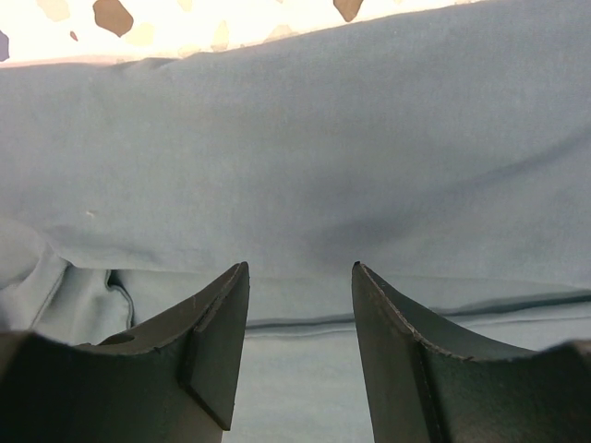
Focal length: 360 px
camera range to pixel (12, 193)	22.4 centimeters
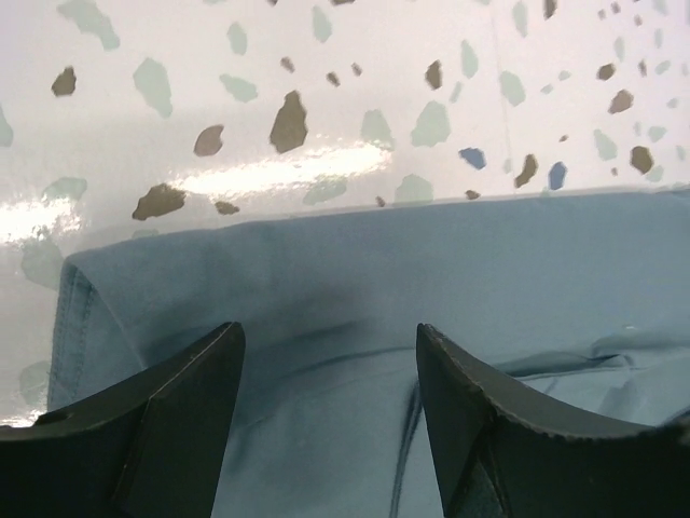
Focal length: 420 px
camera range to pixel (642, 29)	24.2 centimeters
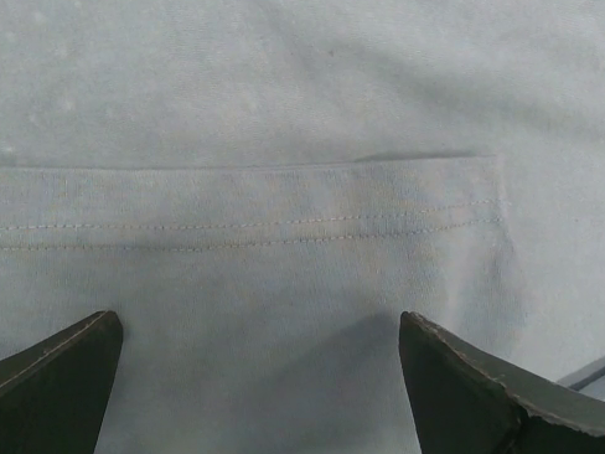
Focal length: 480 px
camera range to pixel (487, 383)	9.0 centimeters
